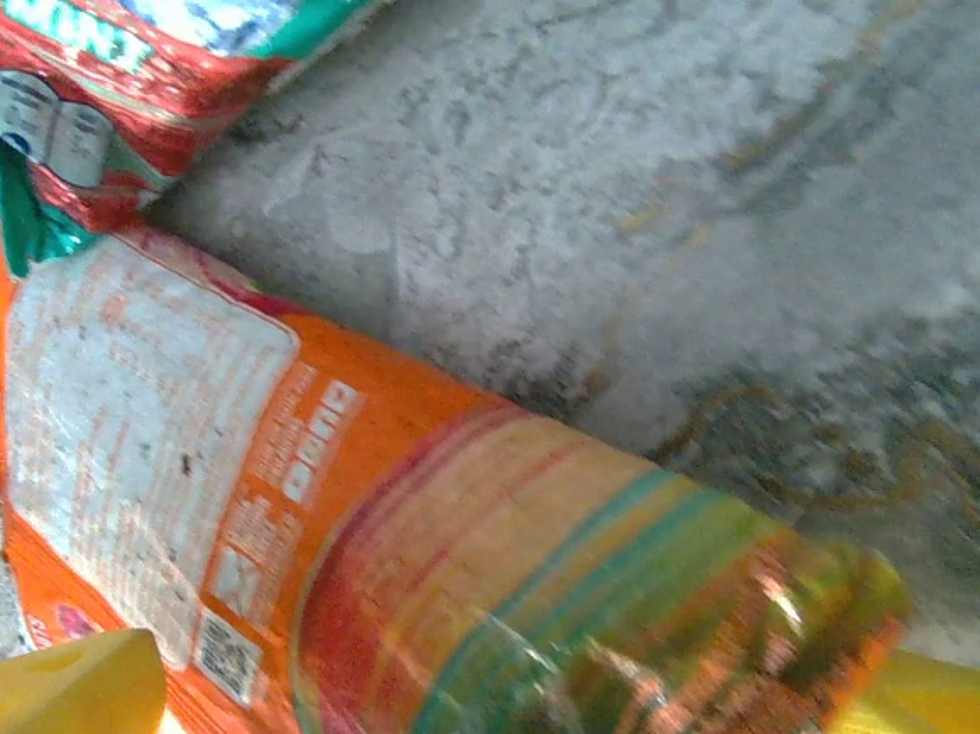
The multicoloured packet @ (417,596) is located 19 millimeters from the end effector's fingertips.
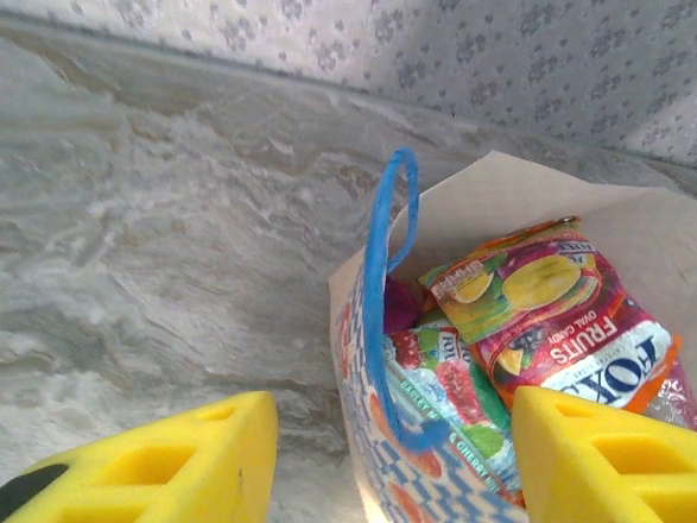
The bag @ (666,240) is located 364 millimeters from the end effector's fingertips.
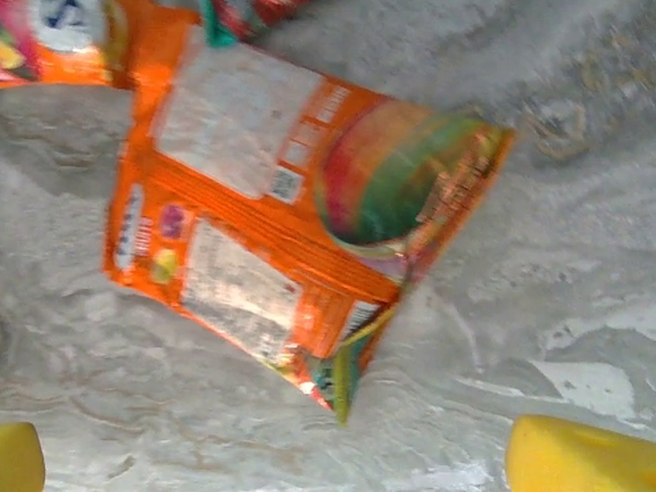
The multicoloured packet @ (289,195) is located 119 millimeters from the end effector's fingertips.
